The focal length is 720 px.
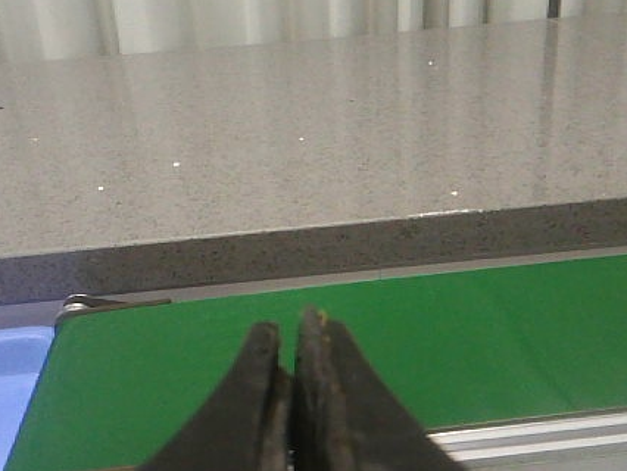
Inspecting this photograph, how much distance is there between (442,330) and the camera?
456mm

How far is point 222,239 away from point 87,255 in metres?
0.10

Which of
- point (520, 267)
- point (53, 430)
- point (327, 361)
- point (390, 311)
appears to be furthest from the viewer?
point (520, 267)

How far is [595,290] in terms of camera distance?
1.591 feet

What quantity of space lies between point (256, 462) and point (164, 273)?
1.581ft

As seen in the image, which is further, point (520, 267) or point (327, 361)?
point (520, 267)

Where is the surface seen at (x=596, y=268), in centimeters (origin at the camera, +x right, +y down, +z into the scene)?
(19.6, 2.3, 50.8)

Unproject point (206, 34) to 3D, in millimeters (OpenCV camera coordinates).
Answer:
(-171, -322, 1144)

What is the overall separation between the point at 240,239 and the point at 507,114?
346 mm

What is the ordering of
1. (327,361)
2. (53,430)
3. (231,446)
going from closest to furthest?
1. (231,446)
2. (327,361)
3. (53,430)

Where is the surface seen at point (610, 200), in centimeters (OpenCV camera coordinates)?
(22.3, -2.6, 55.1)

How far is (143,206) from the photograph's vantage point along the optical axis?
1.940 ft

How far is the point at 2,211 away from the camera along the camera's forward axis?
60.0cm

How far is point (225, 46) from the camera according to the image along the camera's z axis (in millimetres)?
1143

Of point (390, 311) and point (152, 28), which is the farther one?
point (152, 28)

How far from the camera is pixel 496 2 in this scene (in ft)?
3.79

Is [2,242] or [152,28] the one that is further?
[152,28]

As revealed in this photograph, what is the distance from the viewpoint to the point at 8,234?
559 mm

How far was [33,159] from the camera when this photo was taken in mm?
710

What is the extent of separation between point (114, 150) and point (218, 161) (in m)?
0.12

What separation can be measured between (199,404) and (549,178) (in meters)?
0.34

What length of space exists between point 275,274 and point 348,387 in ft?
1.52

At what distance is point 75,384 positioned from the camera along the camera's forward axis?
16.98 inches
